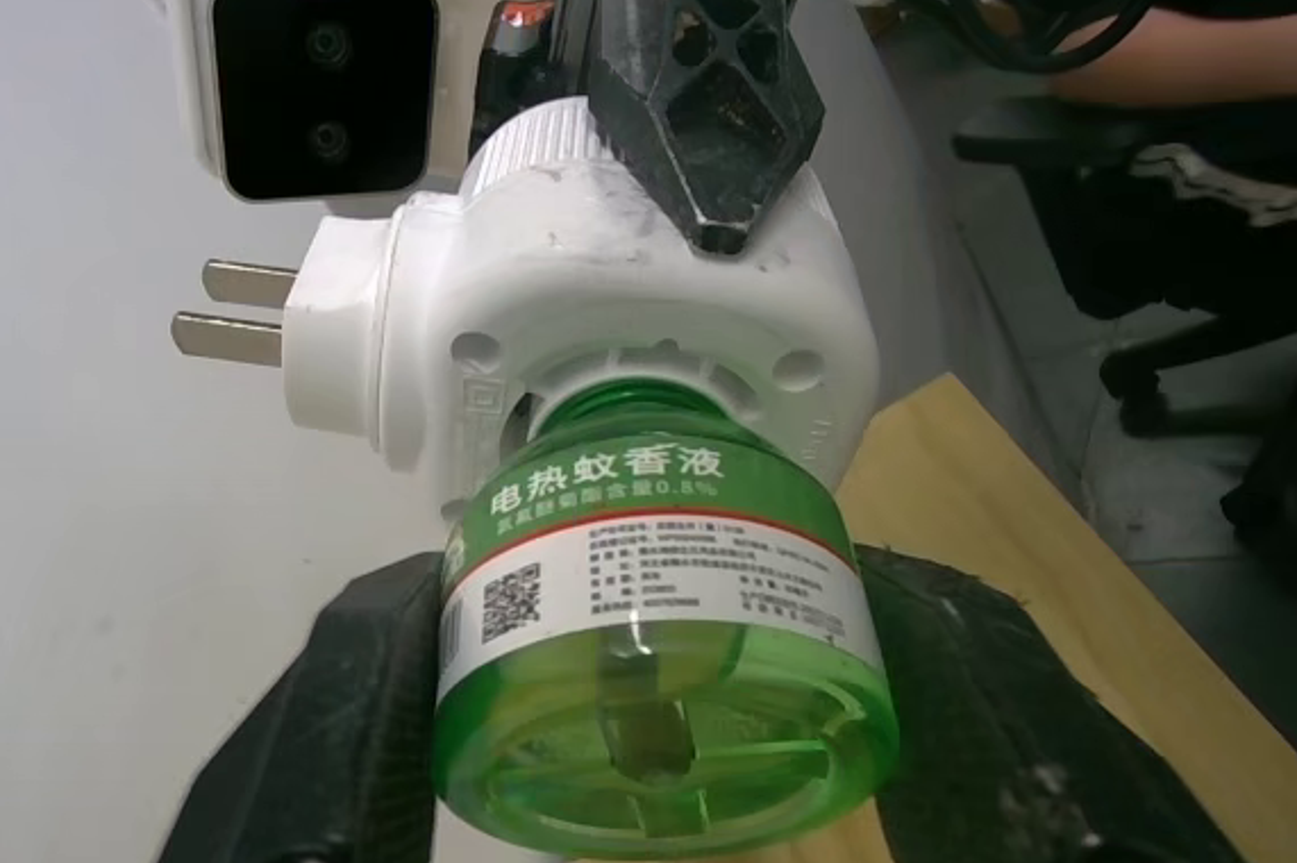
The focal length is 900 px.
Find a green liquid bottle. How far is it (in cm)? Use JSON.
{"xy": [666, 689], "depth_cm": 6.8}
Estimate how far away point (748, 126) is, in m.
0.097
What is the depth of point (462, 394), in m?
0.104
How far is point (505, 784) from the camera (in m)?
0.080
